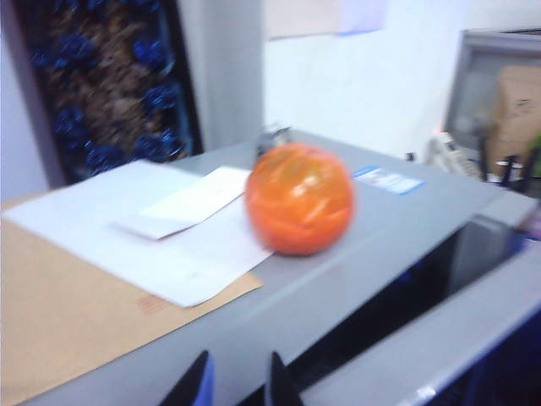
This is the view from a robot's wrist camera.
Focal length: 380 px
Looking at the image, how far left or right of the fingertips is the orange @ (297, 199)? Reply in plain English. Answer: Centering the tool tip on the orange @ (297, 199) calls for a sideways translation of 2.0 centimeters right.
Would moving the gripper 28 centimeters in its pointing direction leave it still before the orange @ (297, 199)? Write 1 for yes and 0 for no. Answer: 0
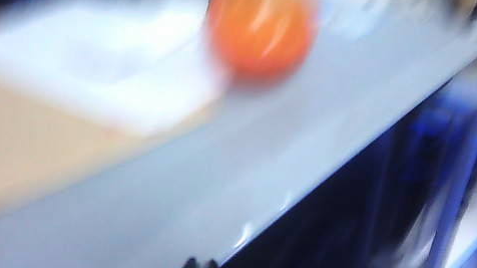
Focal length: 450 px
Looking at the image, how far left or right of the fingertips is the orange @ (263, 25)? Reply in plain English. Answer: Centering the tool tip on the orange @ (263, 25) calls for a sideways translation of 1.8 centimeters right.
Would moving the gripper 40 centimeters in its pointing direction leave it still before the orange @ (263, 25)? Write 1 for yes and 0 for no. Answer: 0
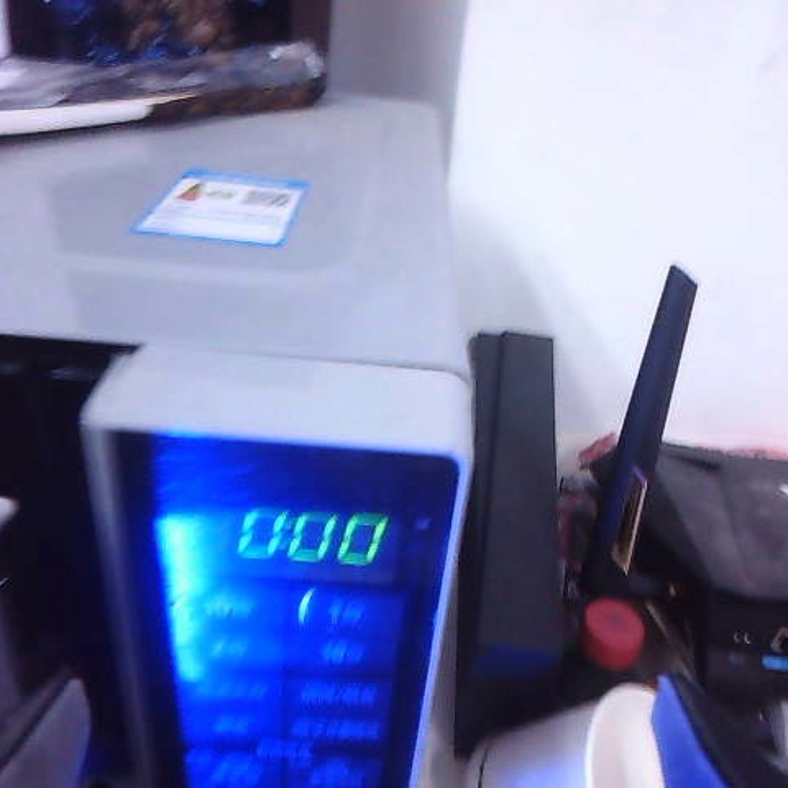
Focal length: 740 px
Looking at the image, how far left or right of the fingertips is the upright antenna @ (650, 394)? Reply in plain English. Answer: Centering the tool tip on the upright antenna @ (650, 394) calls for a sideways translation of 11.3 centimeters right.
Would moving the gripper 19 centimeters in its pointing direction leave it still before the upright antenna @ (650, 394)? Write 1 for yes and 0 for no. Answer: 1
